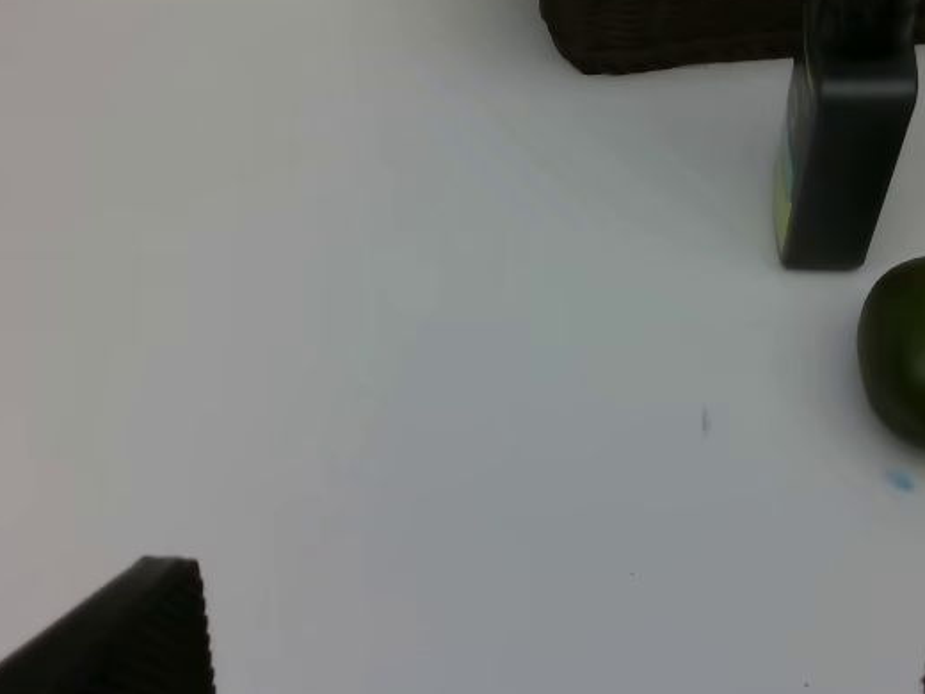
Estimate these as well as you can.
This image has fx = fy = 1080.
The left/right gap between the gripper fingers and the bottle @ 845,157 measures 10.8 cm to the right.
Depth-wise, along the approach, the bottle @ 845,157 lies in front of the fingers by 27.9 cm.
